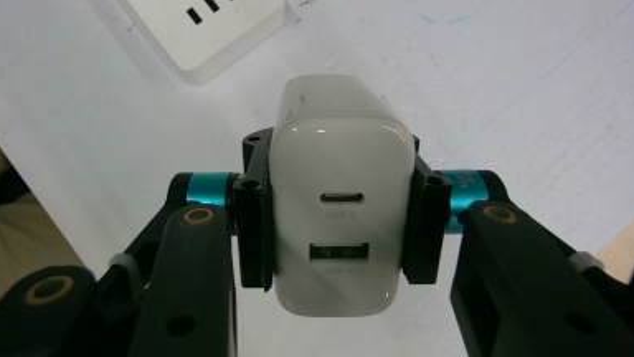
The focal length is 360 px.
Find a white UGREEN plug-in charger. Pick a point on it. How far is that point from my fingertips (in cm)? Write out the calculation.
Where the fingertips would meet: at (320, 179), depth ≈ 11.2 cm
White UGREEN plug-in charger: at (342, 146), depth ≈ 8.0 cm
Forward = object depth - fingertip depth = 8.0 - 11.2 = -3.2 cm
Right of the fingertips ≈ 0.2 cm
Down from the fingertips ≈ -0.9 cm
Total distance = √(forward² + right² + down²) = √((-3.2)² + 0.2² + (-0.9)²) = 3.3 cm
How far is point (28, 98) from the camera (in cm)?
25.2
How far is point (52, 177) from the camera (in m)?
0.25
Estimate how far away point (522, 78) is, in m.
0.27
